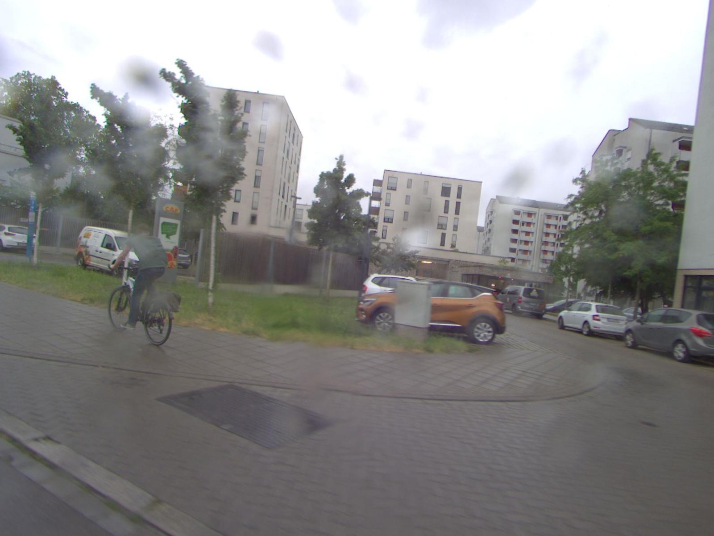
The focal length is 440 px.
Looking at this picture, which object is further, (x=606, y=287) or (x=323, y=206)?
(x=606, y=287)

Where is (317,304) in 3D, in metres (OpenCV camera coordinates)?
(-1.61, 1.45, 17.99)

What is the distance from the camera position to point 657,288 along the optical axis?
26.8 metres

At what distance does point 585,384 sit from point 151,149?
1166cm

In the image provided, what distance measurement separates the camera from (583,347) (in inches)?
545

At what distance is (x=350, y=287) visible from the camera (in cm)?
2726

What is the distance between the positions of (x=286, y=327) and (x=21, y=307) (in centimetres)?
503

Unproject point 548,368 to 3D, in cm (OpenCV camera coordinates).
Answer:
(382, 194, 860)

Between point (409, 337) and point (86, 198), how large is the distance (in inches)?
1198

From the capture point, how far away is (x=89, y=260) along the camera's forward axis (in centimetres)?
1858

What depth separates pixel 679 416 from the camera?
5.98m

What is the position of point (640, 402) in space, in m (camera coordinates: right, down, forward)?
(4.38, 1.99, 6.58)

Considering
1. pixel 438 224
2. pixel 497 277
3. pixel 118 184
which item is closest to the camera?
pixel 118 184

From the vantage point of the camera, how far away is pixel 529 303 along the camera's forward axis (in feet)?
88.2

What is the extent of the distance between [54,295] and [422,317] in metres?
8.72

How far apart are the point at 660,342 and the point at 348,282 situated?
16.8 metres

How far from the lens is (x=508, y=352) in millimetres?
10465

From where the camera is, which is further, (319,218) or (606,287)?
(606,287)

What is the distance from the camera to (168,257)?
6.61 metres

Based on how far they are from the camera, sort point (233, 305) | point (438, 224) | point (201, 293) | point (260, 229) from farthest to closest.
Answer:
point (438, 224) > point (260, 229) > point (201, 293) > point (233, 305)

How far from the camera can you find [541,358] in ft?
33.4

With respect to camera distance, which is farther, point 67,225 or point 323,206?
point 67,225

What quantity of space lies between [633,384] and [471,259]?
167 ft
